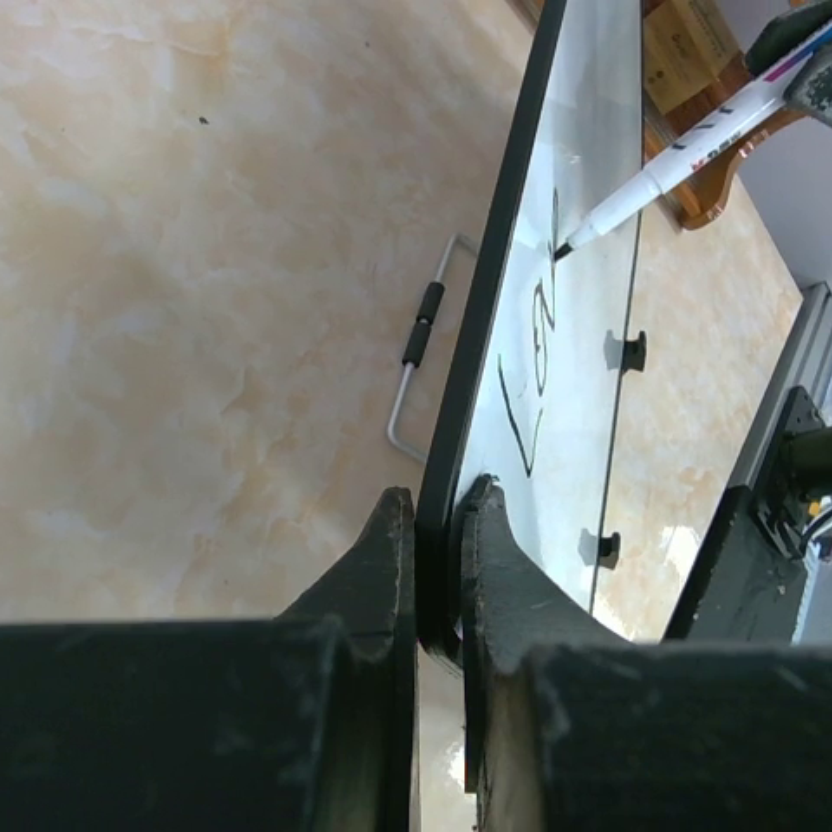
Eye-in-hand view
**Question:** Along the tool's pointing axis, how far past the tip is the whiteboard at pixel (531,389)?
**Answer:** I'd say 0.048m.

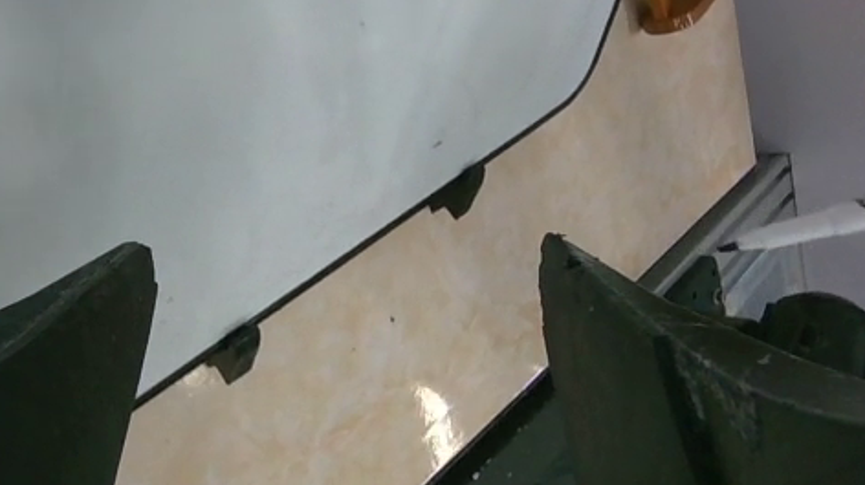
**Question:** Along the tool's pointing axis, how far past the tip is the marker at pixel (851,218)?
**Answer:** I'd say 0.057m.

